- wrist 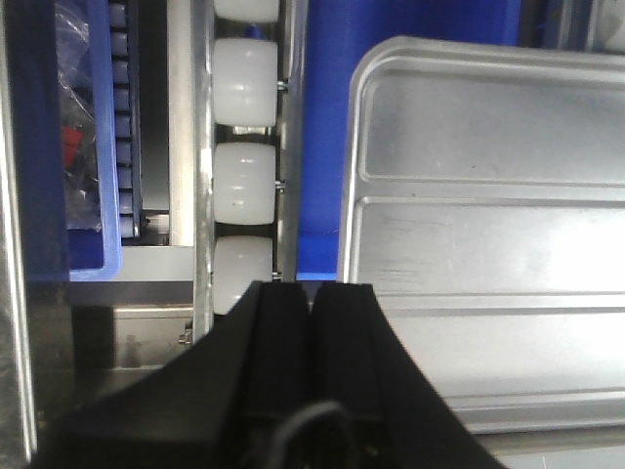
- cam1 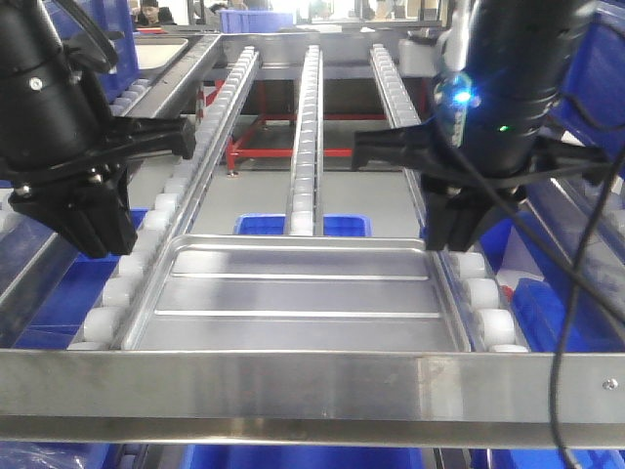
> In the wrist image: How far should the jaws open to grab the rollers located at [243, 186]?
0.9 inches
